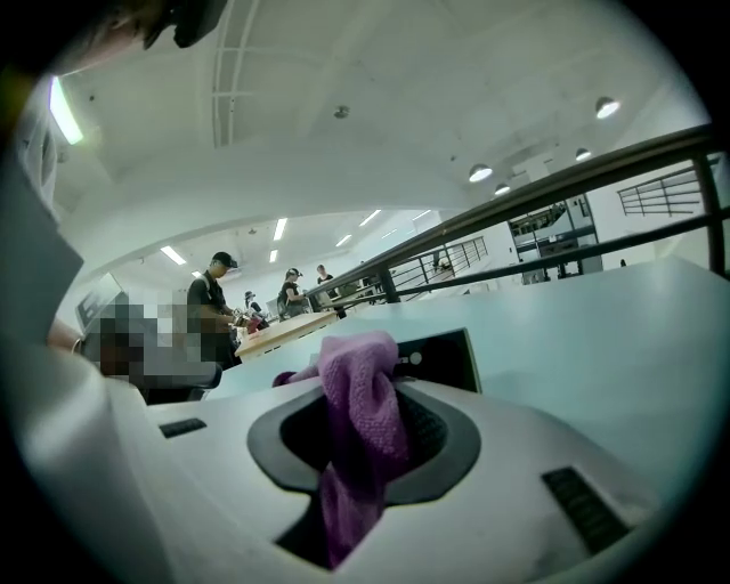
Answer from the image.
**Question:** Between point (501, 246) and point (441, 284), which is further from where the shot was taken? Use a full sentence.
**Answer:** Between point (441, 284) and point (501, 246), the more distant from the lens is point (501, 246).

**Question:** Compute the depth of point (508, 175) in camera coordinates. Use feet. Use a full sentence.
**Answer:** Relative to the camera, point (508, 175) sits at a depth of 12.2 ft.

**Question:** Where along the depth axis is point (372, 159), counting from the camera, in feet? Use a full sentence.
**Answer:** Point (372, 159) is at a depth of 9.0 ft.

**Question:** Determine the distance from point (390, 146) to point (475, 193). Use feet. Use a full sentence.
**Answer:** Taking depth into account, point (390, 146) and point (475, 193) are 11.6 ft apart.

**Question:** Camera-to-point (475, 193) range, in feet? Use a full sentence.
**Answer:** Looking through the camera, point (475, 193) is about 14.8 ft away.

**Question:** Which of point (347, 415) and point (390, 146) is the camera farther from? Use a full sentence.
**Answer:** Of point (347, 415) and point (390, 146), the more remote from the camera is point (390, 146).

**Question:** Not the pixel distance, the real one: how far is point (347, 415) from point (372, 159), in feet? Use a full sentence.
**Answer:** The direct distance between point (347, 415) and point (372, 159) works out to 11.9 ft.

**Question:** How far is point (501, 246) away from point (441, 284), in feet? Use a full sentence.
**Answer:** A straight line from point (501, 246) to point (441, 284) would be 20.9 ft long.

